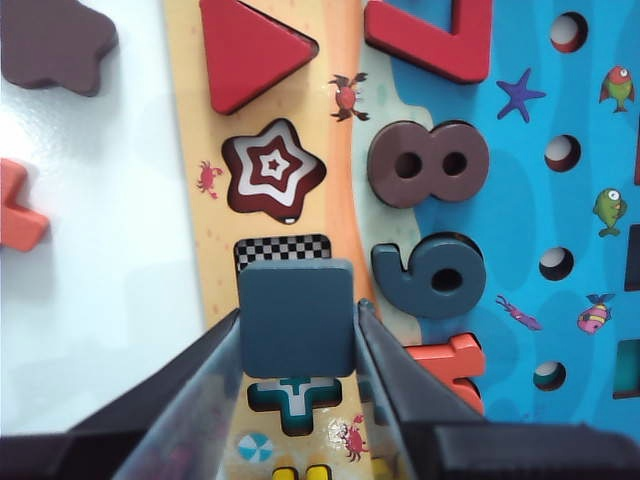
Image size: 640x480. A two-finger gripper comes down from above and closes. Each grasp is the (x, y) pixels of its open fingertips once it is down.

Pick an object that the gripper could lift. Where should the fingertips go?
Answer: [[320, 164], [527, 164]]

